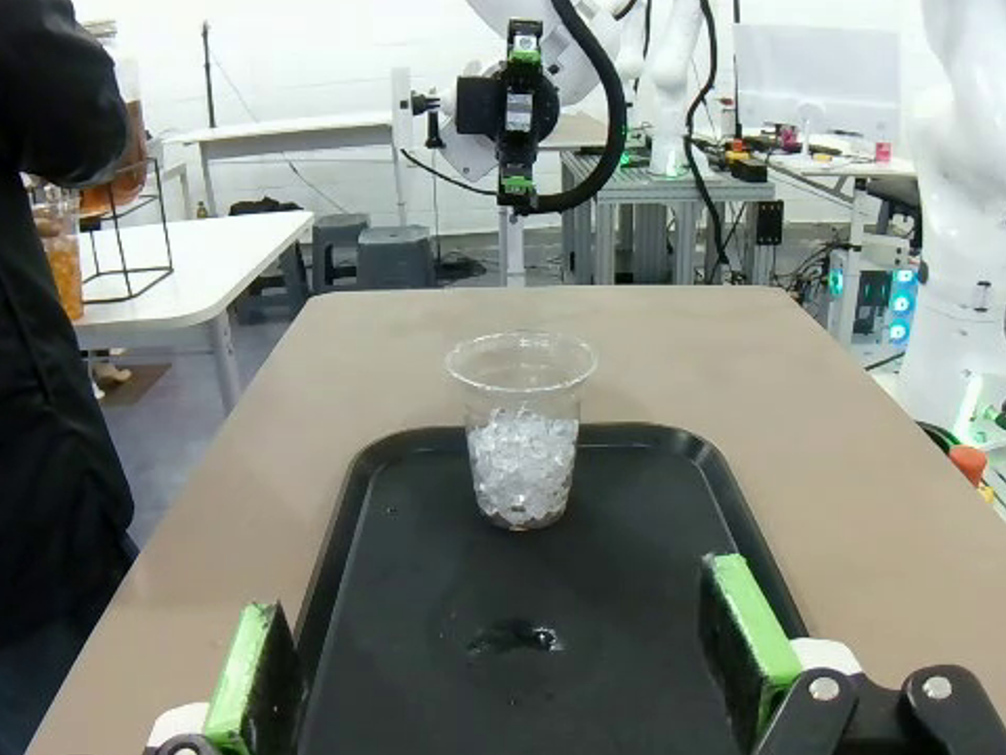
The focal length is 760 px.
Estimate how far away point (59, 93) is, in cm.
41.2
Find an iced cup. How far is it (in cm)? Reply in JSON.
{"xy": [518, 428], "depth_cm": 43.0}
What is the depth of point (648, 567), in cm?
43.4
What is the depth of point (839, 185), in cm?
250.1
